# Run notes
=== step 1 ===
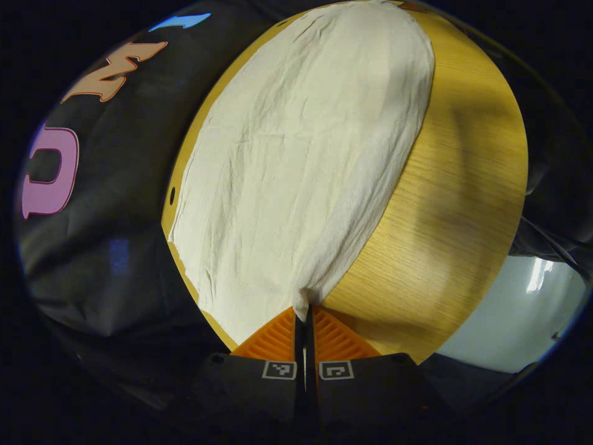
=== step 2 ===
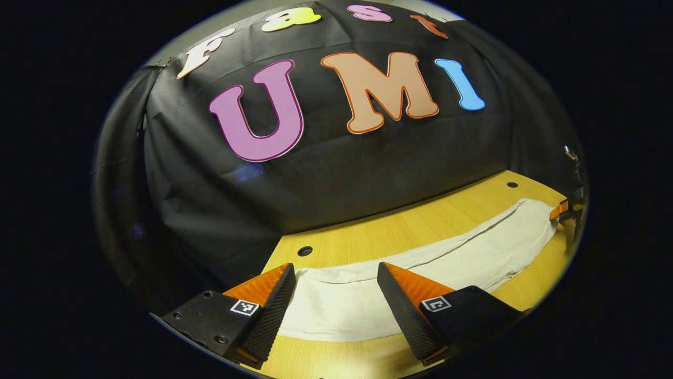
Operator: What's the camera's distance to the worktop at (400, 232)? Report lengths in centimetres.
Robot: The camera is separated from the worktop at (400, 232) by 45.5 cm.
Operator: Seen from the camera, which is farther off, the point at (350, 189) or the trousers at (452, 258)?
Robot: When the point at (350, 189) and the trousers at (452, 258) are compared by camera distance, the farther is the point at (350, 189).
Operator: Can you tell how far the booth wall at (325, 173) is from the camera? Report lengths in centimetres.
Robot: The image puts the booth wall at (325, 173) at a depth of 48.6 cm.
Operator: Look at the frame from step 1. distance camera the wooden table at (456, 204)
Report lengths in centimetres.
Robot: From the lens, the wooden table at (456, 204) is about 8.0 cm away.
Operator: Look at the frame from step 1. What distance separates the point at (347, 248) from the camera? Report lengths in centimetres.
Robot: The camera is separated from the point at (347, 248) by 12.2 cm.
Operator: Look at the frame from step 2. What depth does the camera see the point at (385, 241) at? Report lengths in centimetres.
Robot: The camera is separated from the point at (385, 241) by 43.6 cm.
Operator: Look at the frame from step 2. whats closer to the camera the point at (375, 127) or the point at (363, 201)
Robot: Of the point at (375, 127) and the point at (363, 201), the lower depth value goes to the point at (375, 127).
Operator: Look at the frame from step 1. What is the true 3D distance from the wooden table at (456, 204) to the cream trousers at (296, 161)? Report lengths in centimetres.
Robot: Measured in 3D, the distance from the wooden table at (456, 204) to the cream trousers at (296, 161) is 12.2 cm.
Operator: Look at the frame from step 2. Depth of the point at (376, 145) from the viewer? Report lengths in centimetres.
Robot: The depth at the point at (376, 145) is 44.9 cm.
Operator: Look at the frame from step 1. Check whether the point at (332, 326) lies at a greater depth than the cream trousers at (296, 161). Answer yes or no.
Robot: No.
